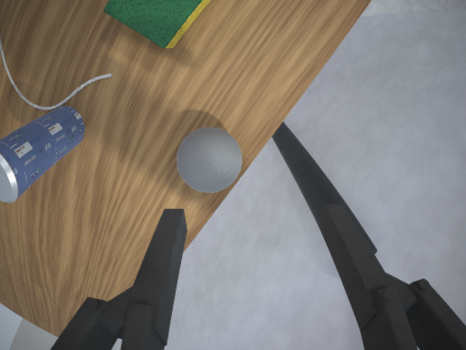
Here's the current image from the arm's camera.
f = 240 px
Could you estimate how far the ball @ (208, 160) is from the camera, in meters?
0.206 meters

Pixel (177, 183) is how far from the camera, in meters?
0.290 meters

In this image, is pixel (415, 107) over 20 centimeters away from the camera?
Yes

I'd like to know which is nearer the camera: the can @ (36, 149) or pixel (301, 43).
The can @ (36, 149)

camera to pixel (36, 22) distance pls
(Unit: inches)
6.8 inches

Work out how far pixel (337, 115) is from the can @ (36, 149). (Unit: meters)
0.728 meters

